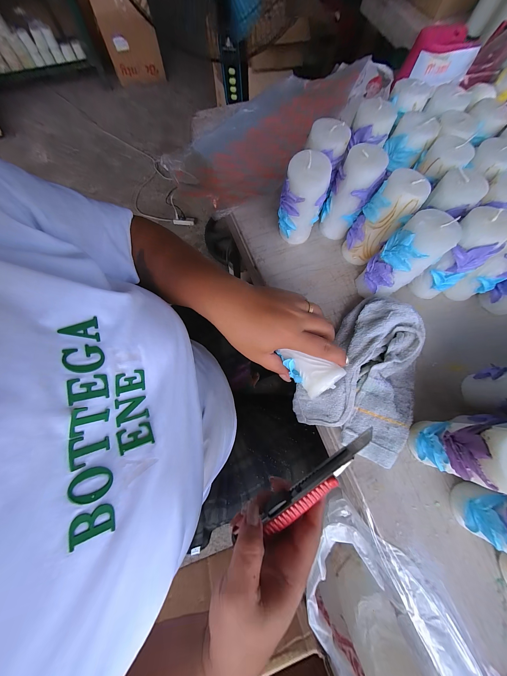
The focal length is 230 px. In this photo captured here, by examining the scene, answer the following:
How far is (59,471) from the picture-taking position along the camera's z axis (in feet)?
0.430

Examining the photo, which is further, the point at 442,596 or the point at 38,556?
the point at 442,596

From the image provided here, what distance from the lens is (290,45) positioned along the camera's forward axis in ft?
3.079

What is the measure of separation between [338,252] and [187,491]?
353 mm

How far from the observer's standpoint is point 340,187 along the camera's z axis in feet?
0.922

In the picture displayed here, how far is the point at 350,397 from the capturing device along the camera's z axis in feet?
0.852

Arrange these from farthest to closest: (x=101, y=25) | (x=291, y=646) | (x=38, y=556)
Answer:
1. (x=101, y=25)
2. (x=291, y=646)
3. (x=38, y=556)

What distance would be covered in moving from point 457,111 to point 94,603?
585 millimetres

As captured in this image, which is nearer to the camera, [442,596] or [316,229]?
[442,596]

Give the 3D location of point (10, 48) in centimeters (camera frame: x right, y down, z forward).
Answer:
(-141.8, -169.1, 132.0)

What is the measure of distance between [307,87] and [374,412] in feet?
1.984

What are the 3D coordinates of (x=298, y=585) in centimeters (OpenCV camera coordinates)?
(3.3, 18.3, 16.7)

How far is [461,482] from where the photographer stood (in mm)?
253

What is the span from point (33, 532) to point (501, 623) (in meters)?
0.404

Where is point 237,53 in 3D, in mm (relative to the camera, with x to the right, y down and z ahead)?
(-41, -706, 561)

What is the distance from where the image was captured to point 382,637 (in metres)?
0.357

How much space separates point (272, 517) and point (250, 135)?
0.573 meters

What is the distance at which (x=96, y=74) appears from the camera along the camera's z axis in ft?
5.109

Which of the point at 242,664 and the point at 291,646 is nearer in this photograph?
the point at 242,664

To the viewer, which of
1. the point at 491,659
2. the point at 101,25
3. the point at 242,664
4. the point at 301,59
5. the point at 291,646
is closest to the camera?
the point at 242,664

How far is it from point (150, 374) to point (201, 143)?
1.470ft

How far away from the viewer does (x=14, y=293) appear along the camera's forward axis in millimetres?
135

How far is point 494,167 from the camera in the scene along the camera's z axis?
26.2 cm
